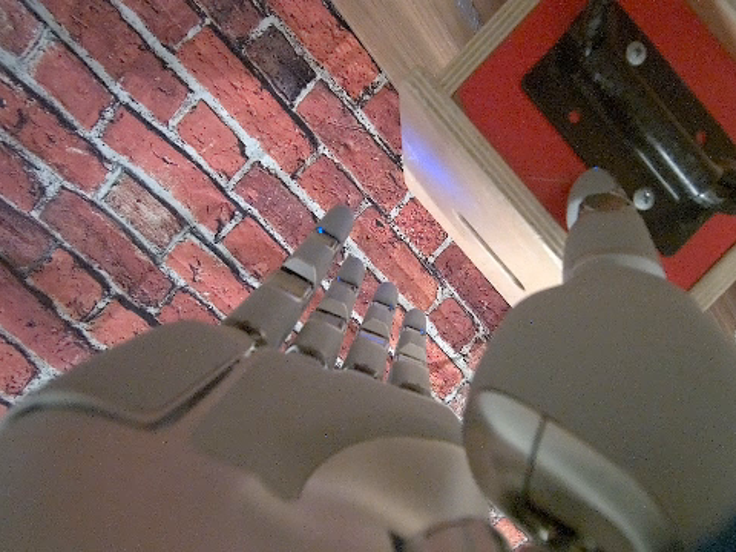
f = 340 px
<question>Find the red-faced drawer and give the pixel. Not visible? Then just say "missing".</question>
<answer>(632,124)</answer>
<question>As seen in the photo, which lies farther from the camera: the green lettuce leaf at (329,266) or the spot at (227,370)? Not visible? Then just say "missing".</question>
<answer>missing</answer>
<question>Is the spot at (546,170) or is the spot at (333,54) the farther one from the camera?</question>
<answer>spot at (333,54)</answer>
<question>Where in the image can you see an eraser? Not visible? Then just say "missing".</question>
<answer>missing</answer>
